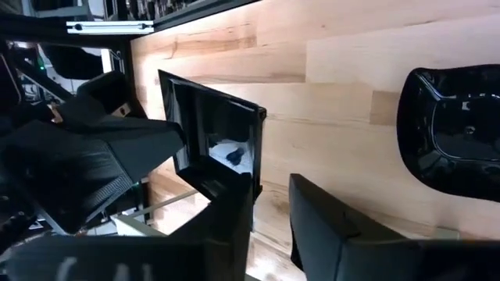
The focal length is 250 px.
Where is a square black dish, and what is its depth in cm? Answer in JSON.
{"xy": [448, 109], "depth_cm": 18.6}
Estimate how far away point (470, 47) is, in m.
0.191
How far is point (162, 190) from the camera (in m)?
0.622
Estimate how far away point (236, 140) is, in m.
0.126
